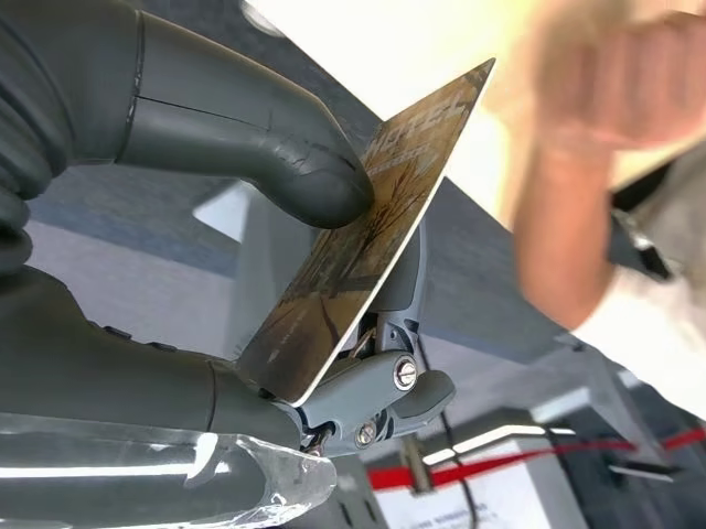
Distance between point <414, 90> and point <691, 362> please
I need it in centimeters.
They're about 43 centimeters apart.

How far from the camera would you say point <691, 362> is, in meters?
Estimated at 0.50 meters.

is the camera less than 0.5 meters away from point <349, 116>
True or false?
false

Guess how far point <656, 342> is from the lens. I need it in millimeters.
Approximately 498 millimeters.

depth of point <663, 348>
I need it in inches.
The camera is 20 inches from point <663, 348>.

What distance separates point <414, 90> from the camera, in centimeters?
About 32 centimeters.

